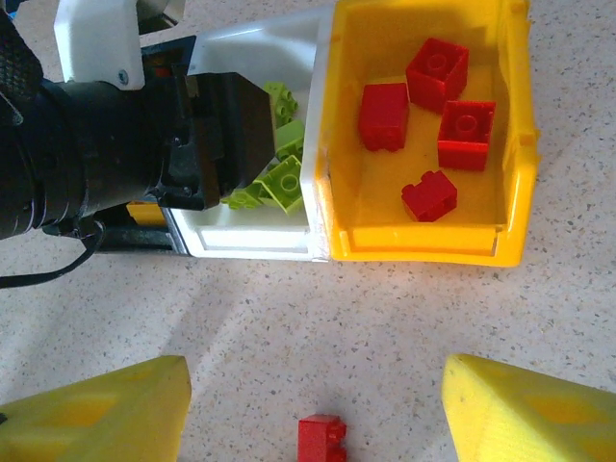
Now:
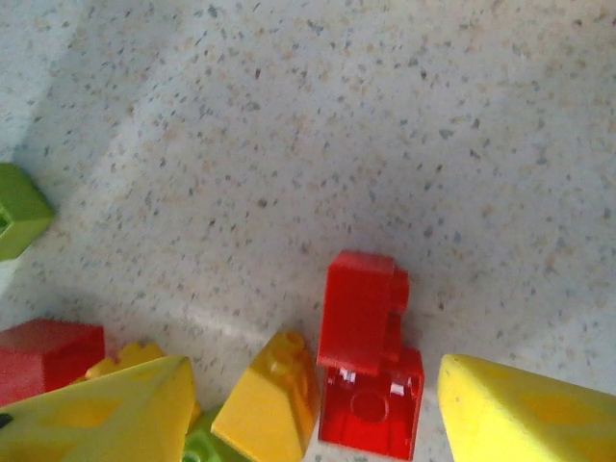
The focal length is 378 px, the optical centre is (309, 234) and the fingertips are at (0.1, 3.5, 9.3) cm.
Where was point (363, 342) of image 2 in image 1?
out of view
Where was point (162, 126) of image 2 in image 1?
[223, 355]
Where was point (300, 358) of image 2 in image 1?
out of view
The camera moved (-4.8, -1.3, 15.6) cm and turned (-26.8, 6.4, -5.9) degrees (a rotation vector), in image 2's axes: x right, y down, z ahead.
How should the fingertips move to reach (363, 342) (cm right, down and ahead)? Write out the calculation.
Same point in image 1: out of view, so can't triangulate
Depth ≈ 11.2 cm
Right of the camera = (x − centre x) × depth / focal length = (363 − 309) × 11.2 / 378 = 1.6 cm
Down from the camera = (y − centre y) × depth / focal length = (342 − 234) × 11.2 / 378 = 3.2 cm
Offset = (right, down, depth) − fingertips = (1.6, 3.2, 11.2) − (0.1, 3.5, 9.3) = (1.5, -0.3, 1.9) cm
Between the fingers? no
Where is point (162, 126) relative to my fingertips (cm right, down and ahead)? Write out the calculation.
Same point in image 1: (223, 355)
Lens distortion: small, but there's too little parallax to triangulate reliably
Depth ≈ 15.2 cm
Right of the camera = (x − centre x) × depth / focal length = (162 − 309) × 15.2 / 378 = -5.9 cm
Down from the camera = (y − centre y) × depth / focal length = (126 − 234) × 15.2 / 378 = -4.3 cm
Offset = (right, down, depth) − fingertips = (-5.9, -4.3, 15.2) − (0.1, 3.5, 9.3) = (-6.0, -7.8, 5.9) cm
Between the fingers? no
